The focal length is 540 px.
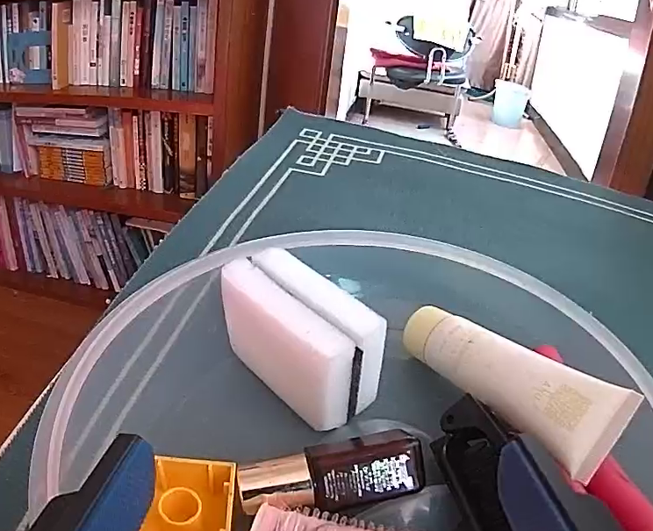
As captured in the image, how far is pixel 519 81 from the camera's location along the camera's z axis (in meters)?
3.84

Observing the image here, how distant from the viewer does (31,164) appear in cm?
123.0

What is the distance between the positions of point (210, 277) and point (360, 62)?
9.738 feet

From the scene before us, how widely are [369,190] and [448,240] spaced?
75 mm

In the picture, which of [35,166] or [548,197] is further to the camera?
[35,166]

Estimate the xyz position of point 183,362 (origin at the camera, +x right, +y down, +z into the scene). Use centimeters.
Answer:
(-5.7, 3.8, 20.7)

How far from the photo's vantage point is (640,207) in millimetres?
427

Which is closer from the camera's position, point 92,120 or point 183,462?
point 183,462

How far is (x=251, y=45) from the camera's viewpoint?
3.504 ft

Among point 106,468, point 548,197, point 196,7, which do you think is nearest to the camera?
point 106,468

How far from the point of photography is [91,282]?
1362mm

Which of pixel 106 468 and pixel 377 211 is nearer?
pixel 106 468

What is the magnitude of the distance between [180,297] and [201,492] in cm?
8.4

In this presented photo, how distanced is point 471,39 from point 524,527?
3.03m

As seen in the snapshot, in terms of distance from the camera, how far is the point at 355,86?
3.10 meters

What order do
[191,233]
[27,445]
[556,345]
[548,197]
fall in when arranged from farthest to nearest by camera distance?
[548,197]
[191,233]
[556,345]
[27,445]

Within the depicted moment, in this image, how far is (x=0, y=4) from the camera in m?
1.02

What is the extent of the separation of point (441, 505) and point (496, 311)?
96 millimetres

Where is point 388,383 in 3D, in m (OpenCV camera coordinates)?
(0.026, 0.048, 0.218)

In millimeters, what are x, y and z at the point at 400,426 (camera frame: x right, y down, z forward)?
(29, 61, 200)

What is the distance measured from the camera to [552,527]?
8.2 cm

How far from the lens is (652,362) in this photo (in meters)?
0.25

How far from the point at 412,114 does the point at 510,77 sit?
1194 mm
